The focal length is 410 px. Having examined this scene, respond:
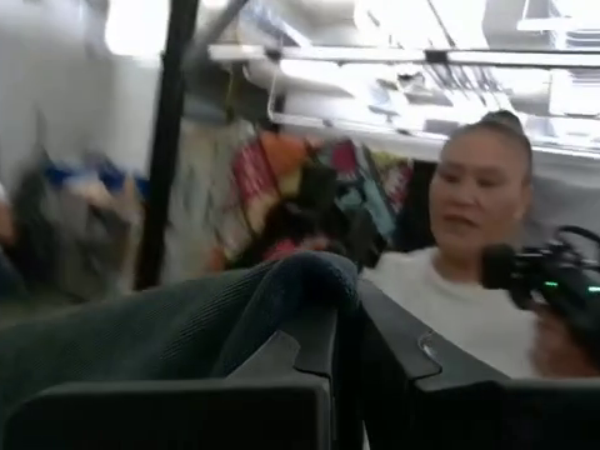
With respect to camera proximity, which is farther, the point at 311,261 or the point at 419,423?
the point at 311,261

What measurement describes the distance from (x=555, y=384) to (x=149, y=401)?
36 mm

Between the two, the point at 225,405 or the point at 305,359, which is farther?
the point at 305,359

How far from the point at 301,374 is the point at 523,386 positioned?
0.033 meters

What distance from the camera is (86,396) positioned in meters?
0.035

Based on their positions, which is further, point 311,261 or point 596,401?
point 311,261

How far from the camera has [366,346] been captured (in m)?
0.080

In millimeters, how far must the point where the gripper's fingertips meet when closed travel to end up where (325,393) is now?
72

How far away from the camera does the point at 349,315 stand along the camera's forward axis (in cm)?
8.7

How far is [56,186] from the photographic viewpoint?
10.458 feet

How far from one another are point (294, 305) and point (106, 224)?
340.7 cm

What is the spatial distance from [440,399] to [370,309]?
36 millimetres

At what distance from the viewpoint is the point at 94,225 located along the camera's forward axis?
3139 mm

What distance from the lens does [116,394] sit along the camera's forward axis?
0.116ft

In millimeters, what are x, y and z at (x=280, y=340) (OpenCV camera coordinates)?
(-3, 20, 71)

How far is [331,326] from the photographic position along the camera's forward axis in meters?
0.076

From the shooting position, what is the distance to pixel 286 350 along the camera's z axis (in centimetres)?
6.7

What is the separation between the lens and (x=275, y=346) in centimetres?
6.8

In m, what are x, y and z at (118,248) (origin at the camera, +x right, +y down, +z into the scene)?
(-1.409, 0.180, 3.149)

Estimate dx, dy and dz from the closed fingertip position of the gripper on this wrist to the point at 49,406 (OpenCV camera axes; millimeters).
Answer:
(-34, -4, -73)

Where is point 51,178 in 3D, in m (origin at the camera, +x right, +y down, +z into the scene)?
(-1.949, -0.368, 3.192)

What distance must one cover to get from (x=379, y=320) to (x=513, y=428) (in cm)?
4.3

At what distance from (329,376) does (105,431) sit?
0.105 ft
